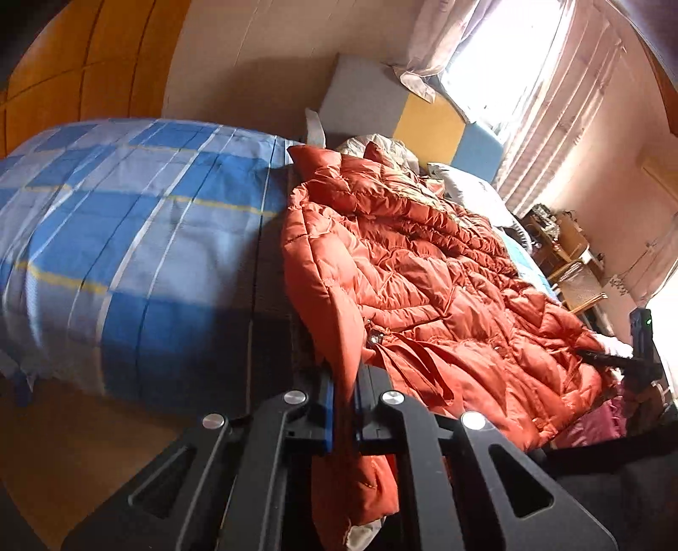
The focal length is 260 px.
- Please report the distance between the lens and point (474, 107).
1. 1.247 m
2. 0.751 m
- 1
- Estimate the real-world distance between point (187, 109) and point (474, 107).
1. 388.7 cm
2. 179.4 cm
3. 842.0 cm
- 2
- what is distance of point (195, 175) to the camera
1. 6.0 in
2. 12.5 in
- 2
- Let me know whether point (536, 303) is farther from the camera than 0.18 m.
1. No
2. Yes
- 2
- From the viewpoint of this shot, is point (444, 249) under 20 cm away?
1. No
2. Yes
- 1
